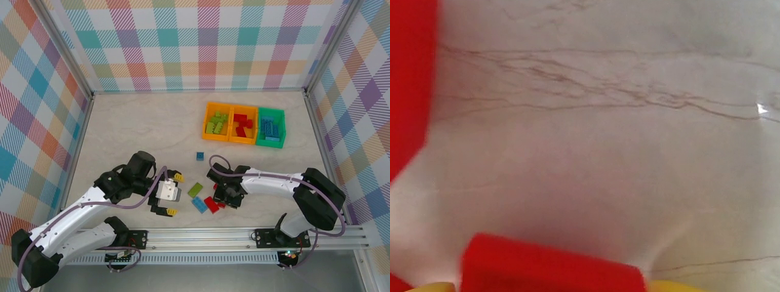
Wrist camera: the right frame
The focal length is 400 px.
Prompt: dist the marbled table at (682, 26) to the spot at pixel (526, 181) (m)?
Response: 0.043 m

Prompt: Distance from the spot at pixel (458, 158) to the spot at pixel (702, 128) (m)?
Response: 0.049 m

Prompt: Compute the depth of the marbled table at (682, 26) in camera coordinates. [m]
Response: 0.069 m

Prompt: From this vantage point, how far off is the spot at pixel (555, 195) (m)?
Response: 0.086 m

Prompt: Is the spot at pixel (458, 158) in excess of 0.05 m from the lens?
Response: Yep

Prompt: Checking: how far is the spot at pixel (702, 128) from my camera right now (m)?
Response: 0.078 m

